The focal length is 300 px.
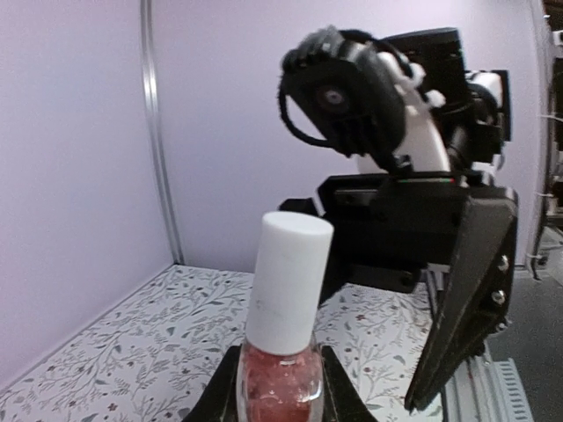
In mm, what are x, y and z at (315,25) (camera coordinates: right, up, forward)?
(84, 416, 600)

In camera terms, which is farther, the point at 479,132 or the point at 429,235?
the point at 479,132

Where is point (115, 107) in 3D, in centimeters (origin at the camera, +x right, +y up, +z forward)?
(-42.6, 25.9, 67.6)

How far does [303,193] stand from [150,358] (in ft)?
1.64

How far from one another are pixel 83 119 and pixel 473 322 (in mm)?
765

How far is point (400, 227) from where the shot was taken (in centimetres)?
14.5

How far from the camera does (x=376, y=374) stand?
399 millimetres

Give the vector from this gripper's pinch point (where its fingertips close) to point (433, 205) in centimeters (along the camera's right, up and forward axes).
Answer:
(7.1, 5.3, 3.2)

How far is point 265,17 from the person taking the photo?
63.0 cm

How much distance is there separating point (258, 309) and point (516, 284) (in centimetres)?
75.0

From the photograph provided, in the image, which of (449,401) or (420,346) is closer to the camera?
(449,401)

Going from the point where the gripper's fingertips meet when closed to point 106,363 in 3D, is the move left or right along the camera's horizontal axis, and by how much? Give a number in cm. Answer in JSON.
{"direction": "left", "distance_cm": 32.5}

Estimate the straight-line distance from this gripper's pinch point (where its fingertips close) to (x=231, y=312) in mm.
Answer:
553

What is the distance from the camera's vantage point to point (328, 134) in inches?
5.22

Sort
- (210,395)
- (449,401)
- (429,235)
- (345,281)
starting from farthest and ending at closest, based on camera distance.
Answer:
(449,401) → (345,281) → (429,235) → (210,395)

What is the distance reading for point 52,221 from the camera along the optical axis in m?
0.51

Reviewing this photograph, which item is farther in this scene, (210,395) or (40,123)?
(40,123)

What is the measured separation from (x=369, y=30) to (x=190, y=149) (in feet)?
1.82

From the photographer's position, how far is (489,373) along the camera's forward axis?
0.34 metres

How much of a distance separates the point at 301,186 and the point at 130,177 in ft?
1.50

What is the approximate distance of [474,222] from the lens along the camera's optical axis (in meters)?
0.10

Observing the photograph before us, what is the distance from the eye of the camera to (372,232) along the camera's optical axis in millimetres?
163

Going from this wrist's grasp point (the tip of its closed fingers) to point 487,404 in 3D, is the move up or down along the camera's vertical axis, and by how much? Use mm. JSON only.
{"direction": "down", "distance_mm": 225}

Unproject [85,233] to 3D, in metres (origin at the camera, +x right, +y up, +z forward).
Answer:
(-0.449, -0.062, 0.599)

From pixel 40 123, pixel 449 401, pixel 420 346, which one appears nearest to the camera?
pixel 449 401

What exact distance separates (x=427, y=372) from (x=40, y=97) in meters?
0.73

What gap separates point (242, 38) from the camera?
66.4 centimetres
